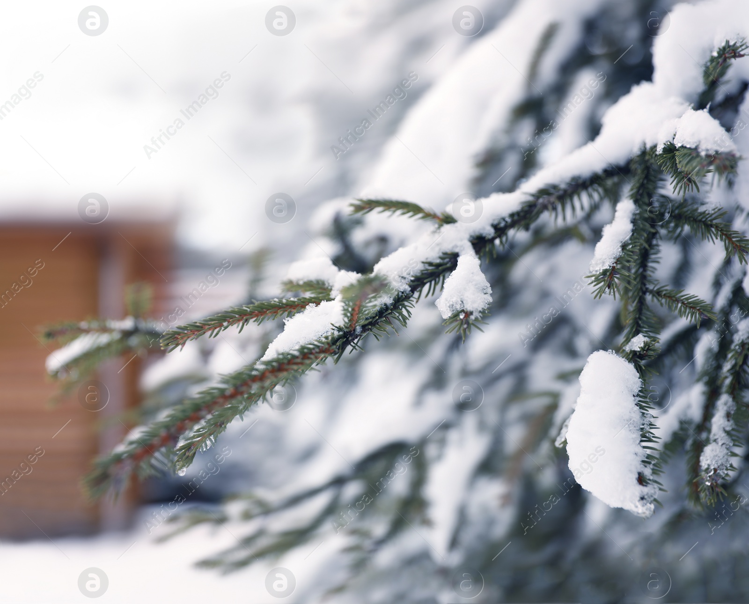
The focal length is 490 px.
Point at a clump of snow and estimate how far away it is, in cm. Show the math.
Pixel: (610, 435)
Edges: (598, 350), (620, 506)
Apparent size = sqrt((620 - 598)^2 + (506 - 350)^2) = 158 px
Actual size ≈ 8.5 cm
Depth = focal length * actual size / apparent size = 490 * 8.5 / 158 = 26.4 cm
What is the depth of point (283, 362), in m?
0.266
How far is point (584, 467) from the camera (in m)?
0.266
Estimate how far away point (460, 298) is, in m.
0.288
